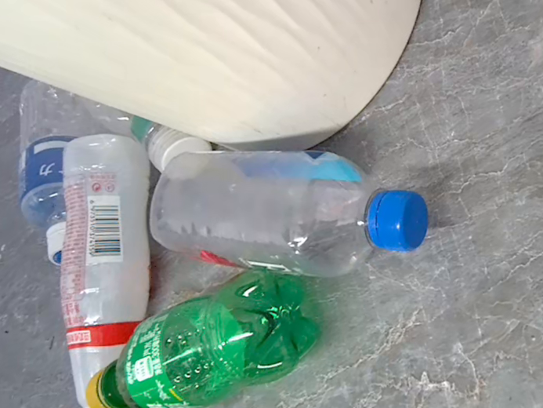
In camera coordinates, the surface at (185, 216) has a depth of 35.0 centimeters.
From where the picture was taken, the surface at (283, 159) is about 30.7 centimeters away.
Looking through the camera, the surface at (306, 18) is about 29.2 centimeters away.
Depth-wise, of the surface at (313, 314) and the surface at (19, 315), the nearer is the surface at (313, 314).
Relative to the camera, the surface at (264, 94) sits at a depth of 32.3 centimeters.
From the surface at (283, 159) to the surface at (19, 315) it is 37.8 centimeters.
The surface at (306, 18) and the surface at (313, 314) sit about 16.8 centimeters from each other.
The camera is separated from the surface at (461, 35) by 31.6 centimeters.
